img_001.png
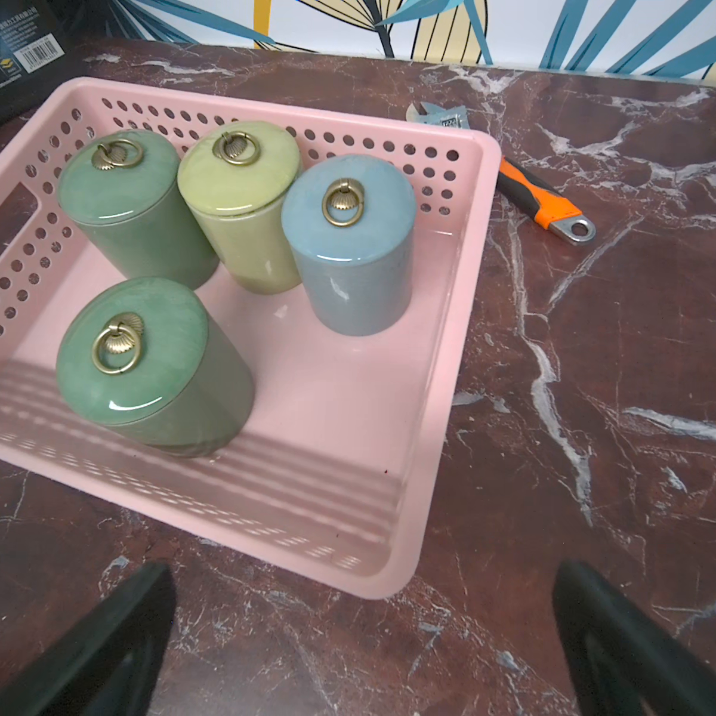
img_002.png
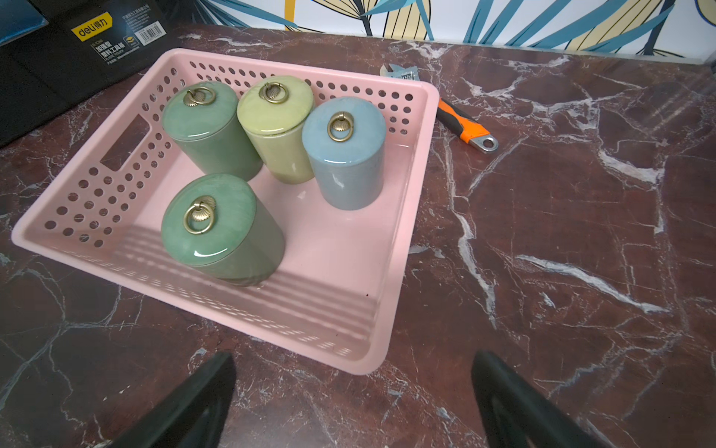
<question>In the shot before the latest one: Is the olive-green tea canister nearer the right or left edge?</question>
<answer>left</answer>
